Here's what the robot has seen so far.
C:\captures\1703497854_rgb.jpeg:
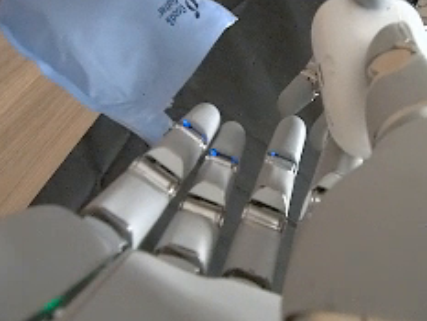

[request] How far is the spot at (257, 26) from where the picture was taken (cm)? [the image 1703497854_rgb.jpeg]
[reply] 85.6
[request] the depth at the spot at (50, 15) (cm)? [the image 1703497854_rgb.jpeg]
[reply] 21.4
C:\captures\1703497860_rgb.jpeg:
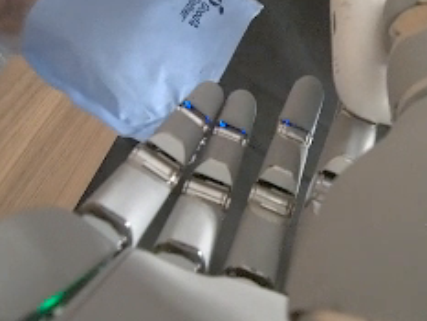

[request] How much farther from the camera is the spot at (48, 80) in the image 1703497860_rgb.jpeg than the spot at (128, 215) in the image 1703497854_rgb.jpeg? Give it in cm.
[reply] 9.9
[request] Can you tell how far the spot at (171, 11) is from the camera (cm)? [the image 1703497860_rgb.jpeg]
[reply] 23.7
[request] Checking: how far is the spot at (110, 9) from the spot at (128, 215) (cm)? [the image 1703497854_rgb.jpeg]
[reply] 15.2
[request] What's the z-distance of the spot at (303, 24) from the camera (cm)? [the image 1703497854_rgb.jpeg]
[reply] 90.6
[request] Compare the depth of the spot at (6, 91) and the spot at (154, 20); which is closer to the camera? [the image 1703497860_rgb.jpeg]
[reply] spot at (154, 20)
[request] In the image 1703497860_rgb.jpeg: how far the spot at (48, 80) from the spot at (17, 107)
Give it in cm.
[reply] 19.8
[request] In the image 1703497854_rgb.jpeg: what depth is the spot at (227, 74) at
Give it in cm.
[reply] 76.8
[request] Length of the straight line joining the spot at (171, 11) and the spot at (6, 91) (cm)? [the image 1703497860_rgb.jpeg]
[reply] 19.0
